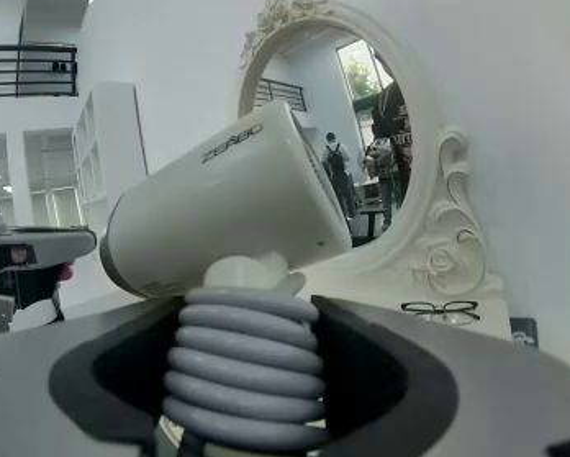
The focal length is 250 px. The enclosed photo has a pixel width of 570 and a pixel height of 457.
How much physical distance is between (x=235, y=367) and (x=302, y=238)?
5.4cm

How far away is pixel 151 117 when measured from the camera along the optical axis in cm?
103.4

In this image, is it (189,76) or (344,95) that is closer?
(344,95)

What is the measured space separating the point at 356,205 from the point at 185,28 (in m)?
0.89

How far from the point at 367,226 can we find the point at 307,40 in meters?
0.47

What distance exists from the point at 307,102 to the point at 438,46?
0.31 m

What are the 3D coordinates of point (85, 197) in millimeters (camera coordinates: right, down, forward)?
(-1511, -181, 1512)

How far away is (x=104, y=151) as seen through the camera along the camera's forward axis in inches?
40.75

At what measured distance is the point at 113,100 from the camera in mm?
1038

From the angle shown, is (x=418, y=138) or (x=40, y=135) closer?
(x=418, y=138)

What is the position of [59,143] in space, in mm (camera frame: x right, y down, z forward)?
(-3455, -1178, 2692)

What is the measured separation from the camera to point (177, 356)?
0.271ft

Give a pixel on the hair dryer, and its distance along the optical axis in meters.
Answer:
(226, 199), 0.094 meters

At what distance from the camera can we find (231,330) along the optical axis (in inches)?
3.38

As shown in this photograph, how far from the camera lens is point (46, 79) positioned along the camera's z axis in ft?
6.76

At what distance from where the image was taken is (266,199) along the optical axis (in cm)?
9.3

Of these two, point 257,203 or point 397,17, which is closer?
point 257,203

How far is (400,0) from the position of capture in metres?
0.34
